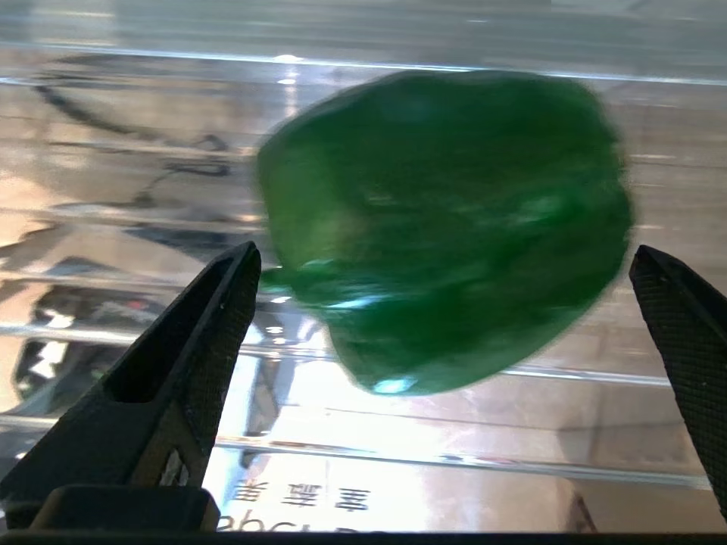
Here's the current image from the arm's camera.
### the camera and the spot at pixel (442, 48) less than 10 centimetres apart? (yes/no)
No

### the depth at the spot at pixel (466, 48), in centimeters?
20.9 centimetres

### Based on this photo, what's the distance between the spot at pixel (479, 52) and the spot at pixel (466, 48), in centimeters?
0.6 centimetres

### how far the spot at pixel (527, 63) from the spot at pixel (442, 48)
In centimeters, please.
3.7 centimetres

### Are the camera and the spot at pixel (479, 52) separated by more than 40 centimetres? (yes/no)
No

### From where this photo was taken, how far away is the spot at pixel (527, 63), in centimeters?
20.6 centimetres

